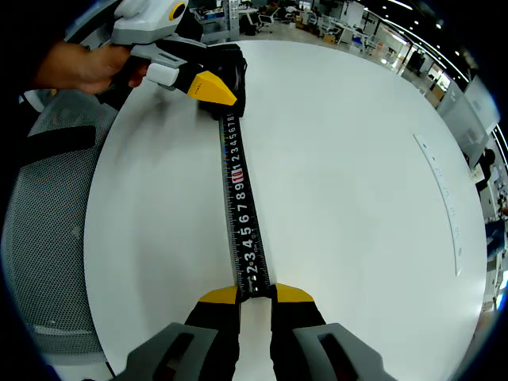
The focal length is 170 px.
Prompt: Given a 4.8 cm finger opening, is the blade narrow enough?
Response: yes

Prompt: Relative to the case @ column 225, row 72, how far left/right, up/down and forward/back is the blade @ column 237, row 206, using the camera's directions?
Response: right by 1.9 cm, down by 14.5 cm, back by 1.2 cm

